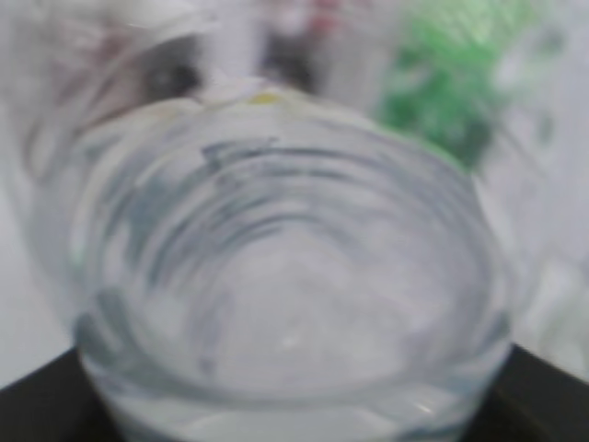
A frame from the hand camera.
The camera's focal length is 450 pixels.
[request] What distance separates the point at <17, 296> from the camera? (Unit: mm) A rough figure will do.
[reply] Approximately 204 mm
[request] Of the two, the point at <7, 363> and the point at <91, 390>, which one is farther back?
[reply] The point at <7, 363>
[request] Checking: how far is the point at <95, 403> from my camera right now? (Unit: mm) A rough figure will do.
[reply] Approximately 64 mm
